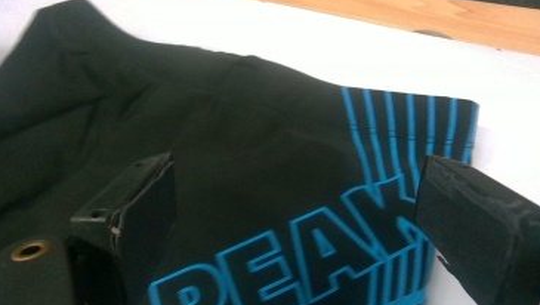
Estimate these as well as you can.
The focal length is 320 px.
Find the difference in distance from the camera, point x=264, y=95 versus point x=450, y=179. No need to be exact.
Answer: About 134mm further away.
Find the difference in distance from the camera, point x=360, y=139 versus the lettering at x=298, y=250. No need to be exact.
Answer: About 36mm further away.
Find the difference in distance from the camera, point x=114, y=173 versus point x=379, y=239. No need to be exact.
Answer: About 41mm further away.
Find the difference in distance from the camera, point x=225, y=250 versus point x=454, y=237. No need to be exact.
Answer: About 77mm further away.
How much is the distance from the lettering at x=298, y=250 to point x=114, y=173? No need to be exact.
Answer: Close to 117mm.
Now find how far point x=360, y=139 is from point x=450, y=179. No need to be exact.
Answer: ~109mm
